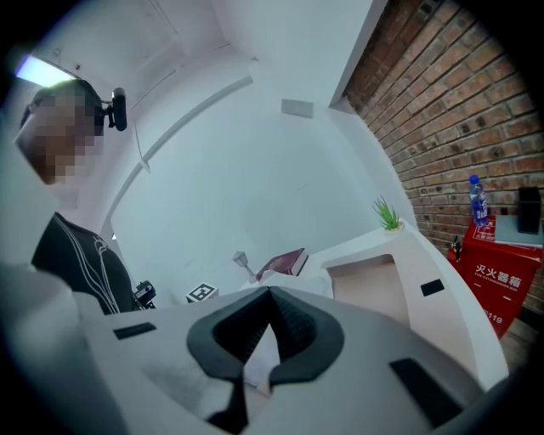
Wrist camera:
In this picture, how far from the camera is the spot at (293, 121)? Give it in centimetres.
Estimated at 78.8 cm.
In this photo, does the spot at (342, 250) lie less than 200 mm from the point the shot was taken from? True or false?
false
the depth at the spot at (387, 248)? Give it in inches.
The spot at (387, 248) sits about 8.5 in away.
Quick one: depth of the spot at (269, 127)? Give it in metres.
0.799 m, roughly.
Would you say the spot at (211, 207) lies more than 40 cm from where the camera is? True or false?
true
